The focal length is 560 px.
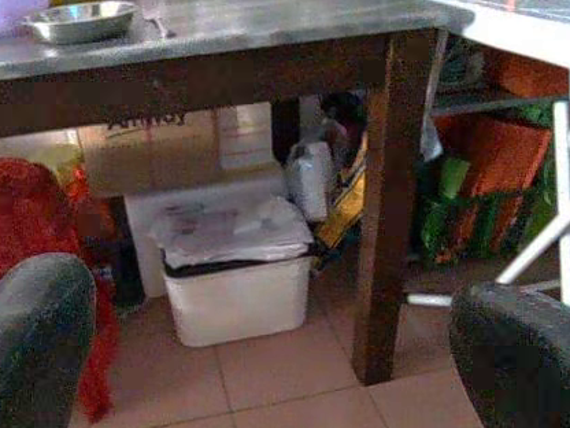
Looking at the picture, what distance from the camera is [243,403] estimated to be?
107.2cm

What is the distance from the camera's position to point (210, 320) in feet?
3.839

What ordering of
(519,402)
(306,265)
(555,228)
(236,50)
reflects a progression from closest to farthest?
1. (519,402)
2. (236,50)
3. (555,228)
4. (306,265)

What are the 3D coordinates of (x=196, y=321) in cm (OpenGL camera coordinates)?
(-18.9, -22.9, -116.5)

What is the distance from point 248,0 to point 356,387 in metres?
0.738

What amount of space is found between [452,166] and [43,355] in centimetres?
125.9

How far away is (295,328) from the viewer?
125.0 centimetres

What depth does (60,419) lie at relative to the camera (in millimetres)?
81

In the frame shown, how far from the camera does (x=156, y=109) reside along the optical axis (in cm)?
71.9

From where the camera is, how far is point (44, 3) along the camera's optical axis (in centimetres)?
77.6

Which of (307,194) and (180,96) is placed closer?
(180,96)

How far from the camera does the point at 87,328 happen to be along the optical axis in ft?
0.313

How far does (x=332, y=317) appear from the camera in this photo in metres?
1.290

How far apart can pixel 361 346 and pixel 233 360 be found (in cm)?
28.6

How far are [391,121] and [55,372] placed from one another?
0.779 meters

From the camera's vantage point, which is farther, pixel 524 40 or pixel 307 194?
pixel 307 194

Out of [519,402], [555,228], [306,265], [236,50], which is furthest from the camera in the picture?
[306,265]

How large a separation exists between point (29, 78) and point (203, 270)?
54.2cm

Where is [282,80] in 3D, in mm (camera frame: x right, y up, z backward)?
(-4, 174, -746)

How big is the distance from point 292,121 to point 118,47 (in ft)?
2.515

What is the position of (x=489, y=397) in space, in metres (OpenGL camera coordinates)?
(0.033, -0.029, -0.090)

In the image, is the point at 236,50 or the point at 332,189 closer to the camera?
the point at 236,50

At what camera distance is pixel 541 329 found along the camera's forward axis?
0.079 meters
